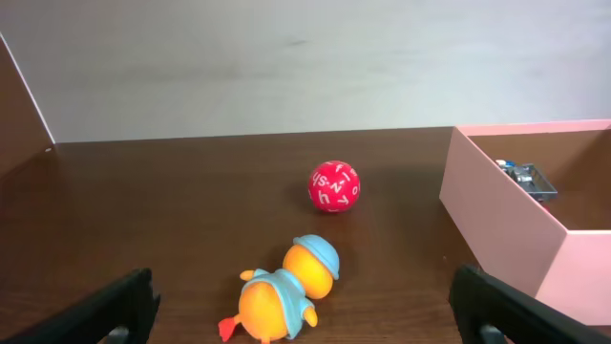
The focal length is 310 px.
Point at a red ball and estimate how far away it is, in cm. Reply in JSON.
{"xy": [333, 186], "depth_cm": 37.0}
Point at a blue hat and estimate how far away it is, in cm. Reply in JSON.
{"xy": [320, 252], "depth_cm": 28.0}
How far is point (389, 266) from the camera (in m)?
0.321
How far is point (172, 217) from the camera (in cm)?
41.6
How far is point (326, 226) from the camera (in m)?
0.382
